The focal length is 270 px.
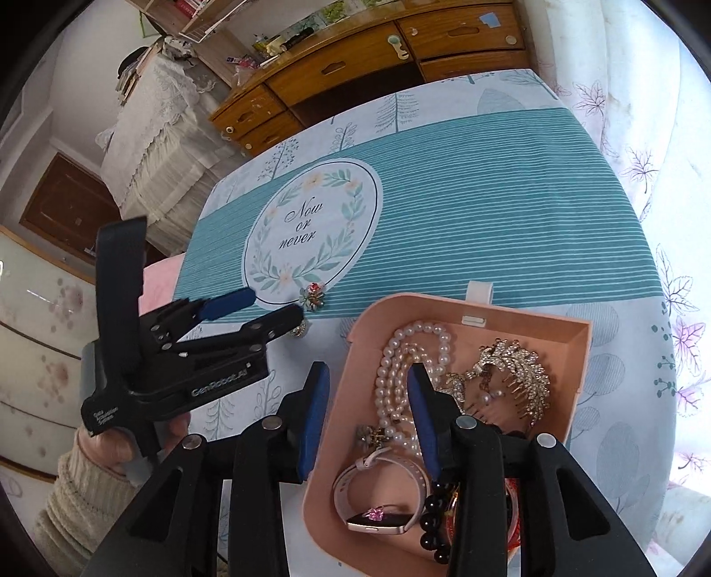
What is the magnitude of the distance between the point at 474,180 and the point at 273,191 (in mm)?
286

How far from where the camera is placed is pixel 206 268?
389 millimetres

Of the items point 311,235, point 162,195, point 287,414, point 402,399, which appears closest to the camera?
point 287,414

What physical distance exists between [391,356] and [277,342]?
0.411ft

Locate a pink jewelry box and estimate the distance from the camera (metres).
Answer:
(578,351), 0.110 metres

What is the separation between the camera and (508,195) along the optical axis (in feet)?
0.635

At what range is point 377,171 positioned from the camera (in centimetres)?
27.3

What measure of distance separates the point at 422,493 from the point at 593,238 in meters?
0.216

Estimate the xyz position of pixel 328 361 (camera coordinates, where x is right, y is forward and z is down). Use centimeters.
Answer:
(-3.2, 22.2, 4.7)

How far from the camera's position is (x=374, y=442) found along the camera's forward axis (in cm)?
16.8

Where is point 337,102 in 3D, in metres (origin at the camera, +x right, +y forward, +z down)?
(-0.104, 0.759, -0.712)

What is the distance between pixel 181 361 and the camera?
0.119m

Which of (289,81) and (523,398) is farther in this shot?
(289,81)

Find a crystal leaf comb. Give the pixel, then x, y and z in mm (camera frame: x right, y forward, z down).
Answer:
(516,369), at (89, 142, 38)

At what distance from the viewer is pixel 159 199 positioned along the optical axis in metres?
1.189

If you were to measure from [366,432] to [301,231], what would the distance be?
22.2 centimetres

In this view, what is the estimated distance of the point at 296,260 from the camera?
0.928 feet

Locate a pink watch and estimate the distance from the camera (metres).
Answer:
(378, 497), 0.159 metres

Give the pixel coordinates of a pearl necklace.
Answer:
(400, 355)

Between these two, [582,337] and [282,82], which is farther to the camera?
[282,82]

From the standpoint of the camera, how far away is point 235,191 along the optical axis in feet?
1.447
